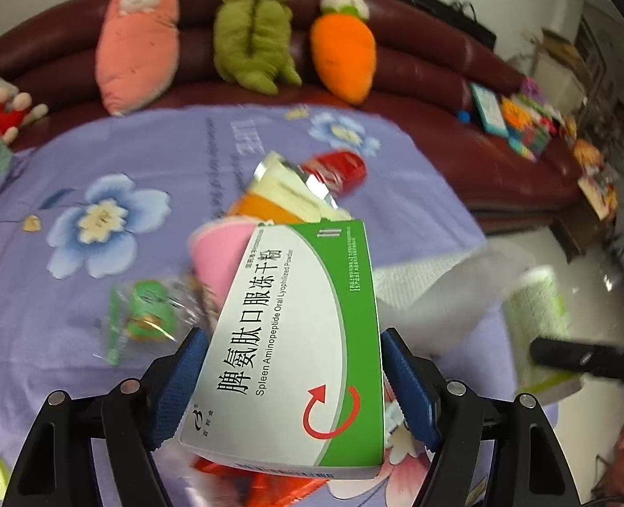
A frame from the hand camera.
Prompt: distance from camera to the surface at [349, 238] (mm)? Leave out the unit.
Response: 144

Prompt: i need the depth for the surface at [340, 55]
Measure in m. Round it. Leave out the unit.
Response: 0.72

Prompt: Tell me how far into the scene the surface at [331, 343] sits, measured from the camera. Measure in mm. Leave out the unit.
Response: 99

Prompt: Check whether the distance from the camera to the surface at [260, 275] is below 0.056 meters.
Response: no

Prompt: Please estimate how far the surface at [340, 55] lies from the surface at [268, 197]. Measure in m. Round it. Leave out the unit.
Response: 0.76

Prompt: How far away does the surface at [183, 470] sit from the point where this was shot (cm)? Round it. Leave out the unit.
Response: 14

